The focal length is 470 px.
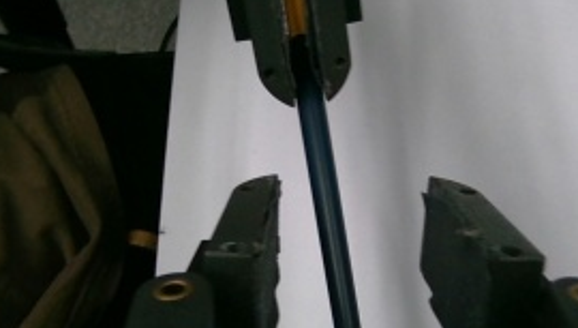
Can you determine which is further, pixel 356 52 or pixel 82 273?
pixel 82 273

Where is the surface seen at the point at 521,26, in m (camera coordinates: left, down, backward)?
(-0.127, -0.075, -0.251)

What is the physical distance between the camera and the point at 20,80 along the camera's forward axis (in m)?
0.362

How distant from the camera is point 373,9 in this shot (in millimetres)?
264

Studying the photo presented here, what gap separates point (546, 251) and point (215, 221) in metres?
0.151

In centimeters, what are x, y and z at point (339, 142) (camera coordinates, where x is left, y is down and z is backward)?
(-2.5, -1.0, -23.2)

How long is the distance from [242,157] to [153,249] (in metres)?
0.127

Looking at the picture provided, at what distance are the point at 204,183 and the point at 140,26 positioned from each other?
966 mm

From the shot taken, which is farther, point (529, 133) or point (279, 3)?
point (529, 133)

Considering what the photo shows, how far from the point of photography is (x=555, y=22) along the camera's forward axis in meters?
0.250

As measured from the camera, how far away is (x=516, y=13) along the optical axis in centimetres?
25.5

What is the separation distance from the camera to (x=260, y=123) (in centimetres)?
24.0

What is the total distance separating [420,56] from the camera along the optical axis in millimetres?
249

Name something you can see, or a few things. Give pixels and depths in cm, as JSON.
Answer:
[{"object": "handle", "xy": [330, 232], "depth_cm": 11.9}]

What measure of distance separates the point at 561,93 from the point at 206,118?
0.599ft

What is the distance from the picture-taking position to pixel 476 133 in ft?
0.746

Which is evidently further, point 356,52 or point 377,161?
point 356,52

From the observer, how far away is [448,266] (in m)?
0.085
